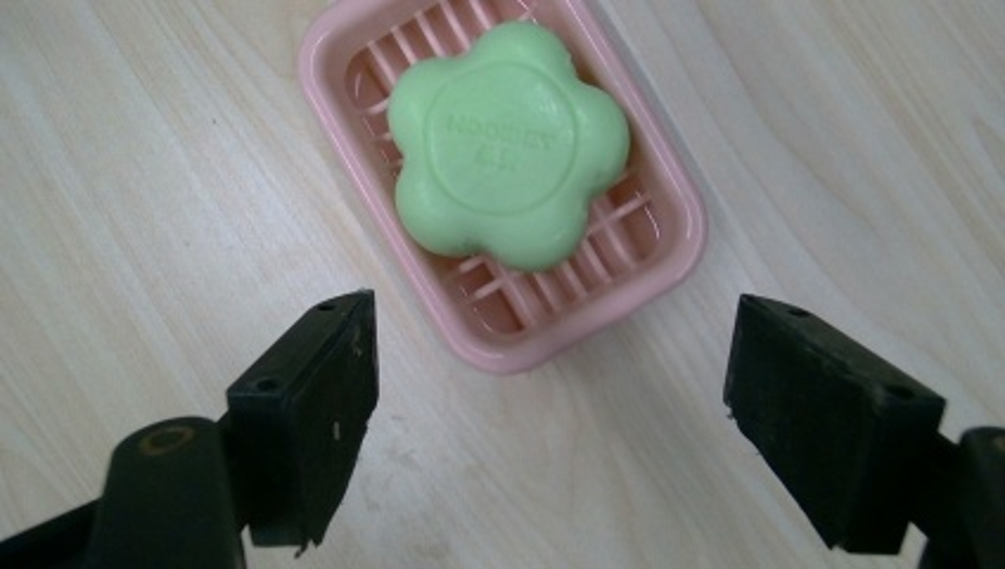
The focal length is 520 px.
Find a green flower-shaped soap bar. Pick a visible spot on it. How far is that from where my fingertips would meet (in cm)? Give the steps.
Where the fingertips would meet: pixel (542, 314), depth ≈ 11.2 cm
Green flower-shaped soap bar: pixel (510, 136), depth ≈ 12.8 cm
Ahead = object depth - fingertip depth = 12.8 - 11.2 = 1.6 cm
Right of the fingertips ≈ -0.7 cm
Down from the fingertips ≈ -4.3 cm
Total distance = sqrt(ahead^2 + right^2 + down^2) = sqrt(1.6^2 + (-0.7)^2 + (-4.3)^2) = 4.6 cm
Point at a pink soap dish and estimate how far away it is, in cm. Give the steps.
Pixel: (510, 316)
Edges: (375, 220), (629, 72)
Size in the image = sqrt((629 - 375)^2 + (220 - 72)^2) = 294 px
Real size ≈ 8.4 cm
Depth = focal length * real size / size in the image = 520 * 8.4 / 294 = 14.9 cm
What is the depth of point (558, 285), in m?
0.163
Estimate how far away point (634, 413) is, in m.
0.177
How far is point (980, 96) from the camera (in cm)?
16.8
